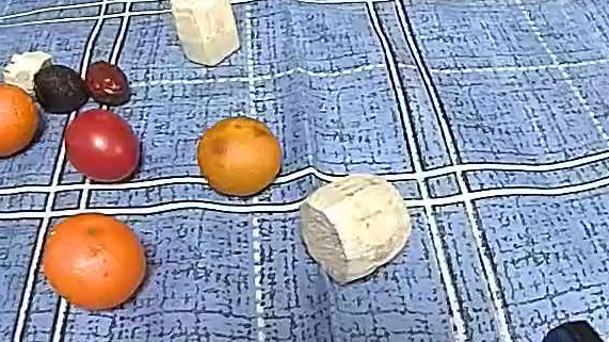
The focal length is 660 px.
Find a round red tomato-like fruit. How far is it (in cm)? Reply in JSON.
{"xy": [103, 148], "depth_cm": 23.9}
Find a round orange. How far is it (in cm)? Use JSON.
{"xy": [92, 259], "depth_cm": 19.4}
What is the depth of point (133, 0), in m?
0.357
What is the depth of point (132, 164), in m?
0.244
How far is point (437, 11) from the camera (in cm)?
31.9
